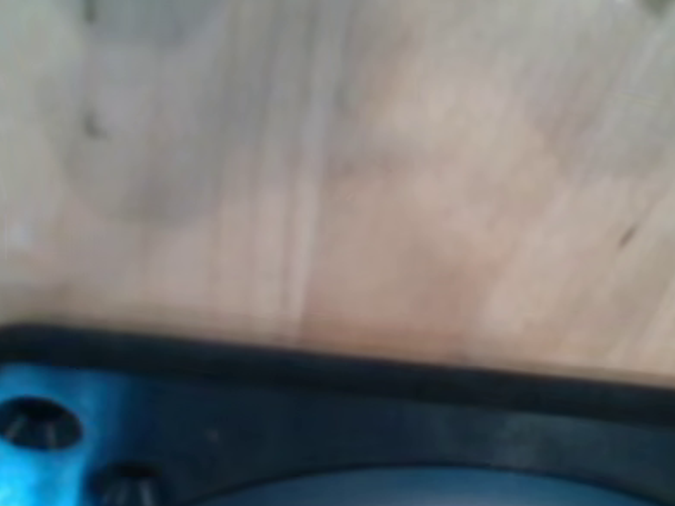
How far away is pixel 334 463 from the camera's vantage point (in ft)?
0.43

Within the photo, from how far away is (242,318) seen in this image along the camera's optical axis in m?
0.13

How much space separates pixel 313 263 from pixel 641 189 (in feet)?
0.12

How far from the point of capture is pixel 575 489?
0.435ft

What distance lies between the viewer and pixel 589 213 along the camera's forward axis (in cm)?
11.5

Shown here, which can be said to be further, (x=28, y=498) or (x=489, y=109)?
(x=28, y=498)

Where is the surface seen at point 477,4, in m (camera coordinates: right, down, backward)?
(0.013, -0.023, -0.097)

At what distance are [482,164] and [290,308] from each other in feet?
0.10

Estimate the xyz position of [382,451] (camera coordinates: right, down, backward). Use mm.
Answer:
(6, 25, -132)

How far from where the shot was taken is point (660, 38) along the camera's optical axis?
100 mm

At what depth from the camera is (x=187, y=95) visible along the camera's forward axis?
105mm

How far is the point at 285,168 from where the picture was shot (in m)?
0.11

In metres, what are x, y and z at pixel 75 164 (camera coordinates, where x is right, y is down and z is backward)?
(-0.028, -0.009, -0.111)

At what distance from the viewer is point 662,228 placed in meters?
0.12

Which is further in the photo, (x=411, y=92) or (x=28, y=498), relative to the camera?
(x=28, y=498)

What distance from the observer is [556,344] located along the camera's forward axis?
13.0 centimetres

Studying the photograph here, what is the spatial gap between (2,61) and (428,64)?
0.04m

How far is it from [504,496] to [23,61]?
0.249 ft
